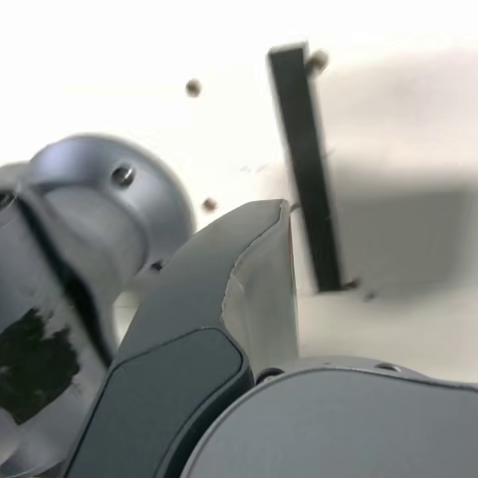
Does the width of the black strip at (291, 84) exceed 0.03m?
no
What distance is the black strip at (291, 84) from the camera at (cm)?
approximately 19.1cm
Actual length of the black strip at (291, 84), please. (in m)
approximately 0.146m
